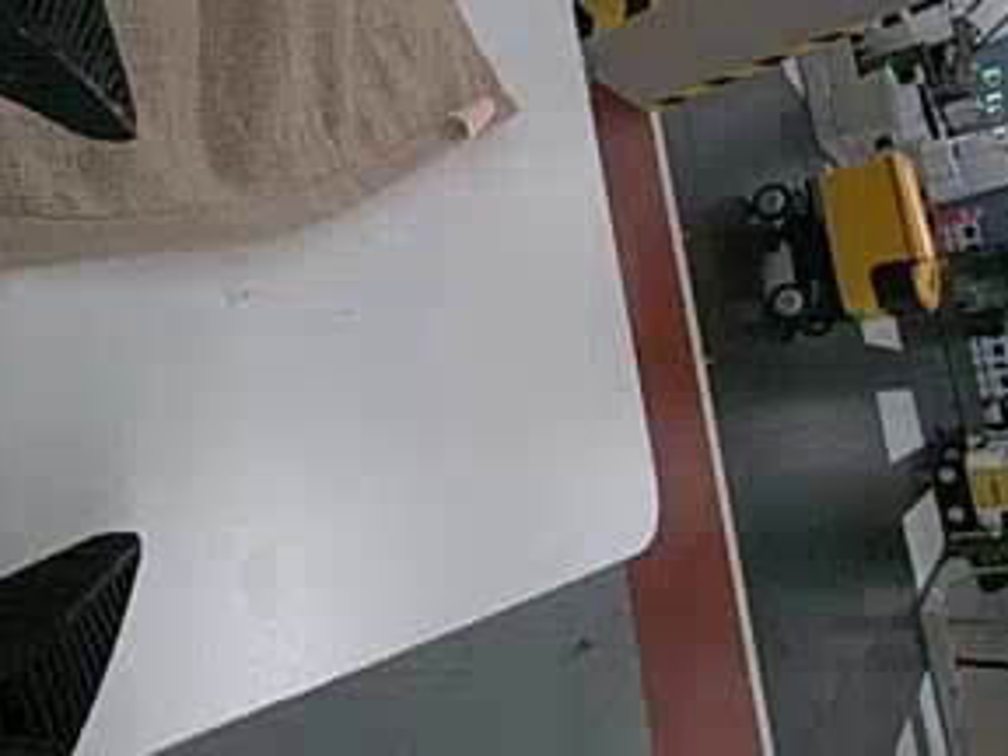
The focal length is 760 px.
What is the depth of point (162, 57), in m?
0.258
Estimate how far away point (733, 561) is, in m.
2.849
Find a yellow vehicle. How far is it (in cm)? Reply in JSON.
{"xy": [855, 239], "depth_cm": 361.3}
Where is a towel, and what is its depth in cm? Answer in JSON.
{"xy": [313, 78], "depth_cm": 31.2}
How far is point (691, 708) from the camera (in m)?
2.309
